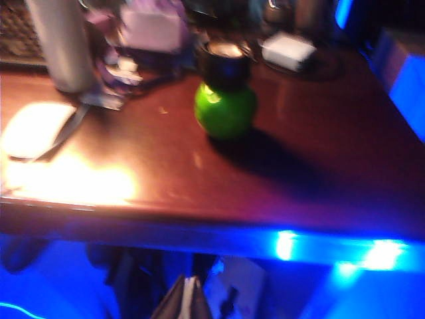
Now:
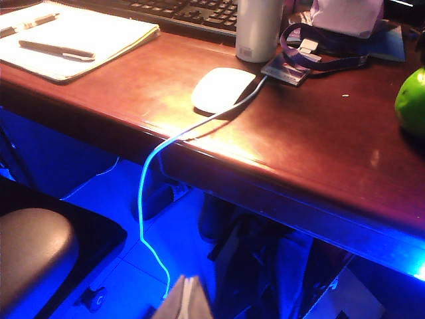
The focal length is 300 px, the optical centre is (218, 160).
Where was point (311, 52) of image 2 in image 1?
[133, 74]
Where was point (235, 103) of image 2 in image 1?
[54, 141]
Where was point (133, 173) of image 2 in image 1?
out of view
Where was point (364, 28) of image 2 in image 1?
[173, 44]
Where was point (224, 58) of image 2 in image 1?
[41, 91]
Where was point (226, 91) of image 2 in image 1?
[43, 131]
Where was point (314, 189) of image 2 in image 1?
[137, 210]
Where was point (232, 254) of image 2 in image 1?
[128, 273]
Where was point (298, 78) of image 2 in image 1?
[120, 102]
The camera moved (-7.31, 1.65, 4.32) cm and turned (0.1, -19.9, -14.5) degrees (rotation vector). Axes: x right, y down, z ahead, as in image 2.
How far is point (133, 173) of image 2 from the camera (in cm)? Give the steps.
Same point in image 1: out of view, so can't triangulate
Estimated depth ≈ 137.0 cm
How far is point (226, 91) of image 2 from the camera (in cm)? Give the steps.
Same point in image 1: (43, 131)
Lens distortion: small
With the camera's turn undone = (43, 131) rotated by (-0.1, 19.9, 14.5) degrees = (173, 109)
Parallax in x = 173 - 226 = -53 px
Pixels from centre = 173 - 218 = -45 px
Depth = (focal length × move right - pixels from centre × move ahead) / parallax = (300 × (-7.31) - (-45) × 4.32) / (-53) = (-2193 - (-194.4)) / (-53) = -1998.6 / (-53) = 37.7 cm
